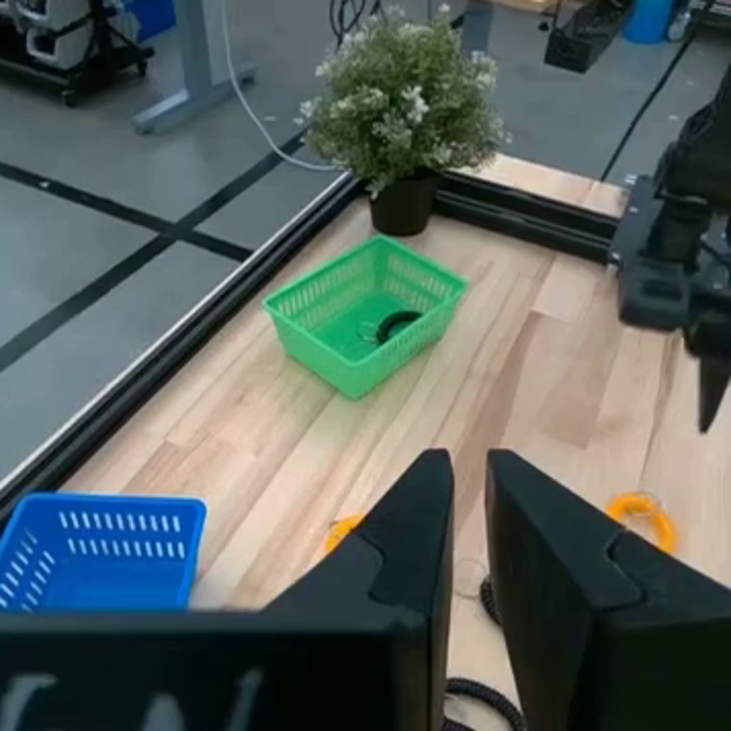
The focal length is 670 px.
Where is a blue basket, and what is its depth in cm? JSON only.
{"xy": [93, 549], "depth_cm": 43.3}
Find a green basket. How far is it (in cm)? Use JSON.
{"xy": [379, 281], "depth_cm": 66.0}
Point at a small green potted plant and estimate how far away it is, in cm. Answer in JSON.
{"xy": [402, 119], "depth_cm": 61.0}
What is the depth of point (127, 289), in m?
1.97
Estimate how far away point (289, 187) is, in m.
2.45
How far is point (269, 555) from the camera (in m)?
0.45
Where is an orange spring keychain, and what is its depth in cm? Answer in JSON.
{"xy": [635, 504], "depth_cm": 50.4}
